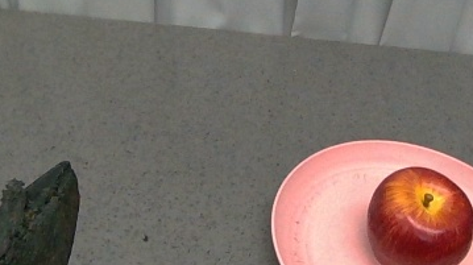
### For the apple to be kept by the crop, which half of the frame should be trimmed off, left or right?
left

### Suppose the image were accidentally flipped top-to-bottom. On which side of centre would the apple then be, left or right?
right

